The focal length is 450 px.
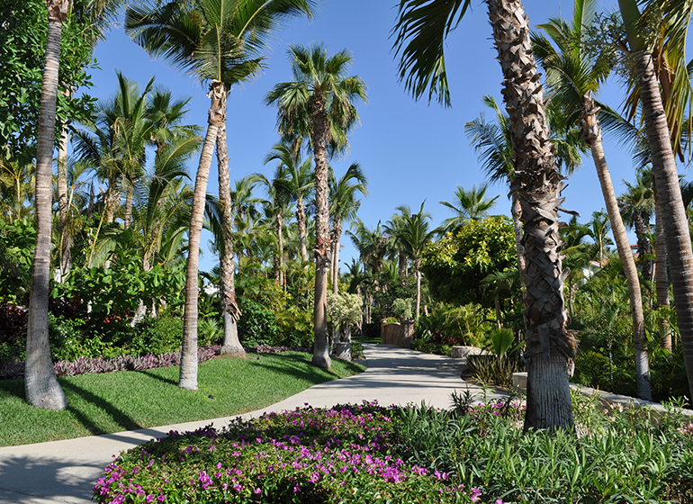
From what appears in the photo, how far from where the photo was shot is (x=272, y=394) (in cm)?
992

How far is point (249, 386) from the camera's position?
396 inches

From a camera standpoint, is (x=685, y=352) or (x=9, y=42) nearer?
(x=685, y=352)

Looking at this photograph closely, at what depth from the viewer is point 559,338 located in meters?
4.13

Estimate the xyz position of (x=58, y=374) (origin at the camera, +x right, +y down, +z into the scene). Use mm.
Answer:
(-5292, 2261, 8344)

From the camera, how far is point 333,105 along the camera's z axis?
1533cm

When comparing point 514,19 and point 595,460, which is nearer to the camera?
point 595,460

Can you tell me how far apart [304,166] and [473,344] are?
1321 centimetres

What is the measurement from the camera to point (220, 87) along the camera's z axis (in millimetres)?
9898

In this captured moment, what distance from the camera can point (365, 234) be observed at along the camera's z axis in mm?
52688

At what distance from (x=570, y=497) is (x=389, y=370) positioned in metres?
13.0

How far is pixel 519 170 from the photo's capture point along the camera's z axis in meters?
4.43

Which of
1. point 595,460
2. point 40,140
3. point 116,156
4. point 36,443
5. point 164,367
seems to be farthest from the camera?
point 116,156

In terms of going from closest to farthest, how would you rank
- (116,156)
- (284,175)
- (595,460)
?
(595,460) → (116,156) → (284,175)

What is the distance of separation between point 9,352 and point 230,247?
18.8 feet

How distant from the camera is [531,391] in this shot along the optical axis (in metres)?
4.30

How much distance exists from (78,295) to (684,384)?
40.2 ft

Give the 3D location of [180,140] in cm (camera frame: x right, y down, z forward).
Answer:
(-483, -324, 1320)

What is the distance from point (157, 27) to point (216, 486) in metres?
10.2

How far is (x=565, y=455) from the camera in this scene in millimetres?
3785

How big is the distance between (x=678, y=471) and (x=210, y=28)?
1042 cm

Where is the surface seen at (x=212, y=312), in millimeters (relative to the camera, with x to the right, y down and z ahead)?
(-4406, 2003, 14945)

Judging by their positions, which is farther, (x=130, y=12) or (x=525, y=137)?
(x=130, y=12)
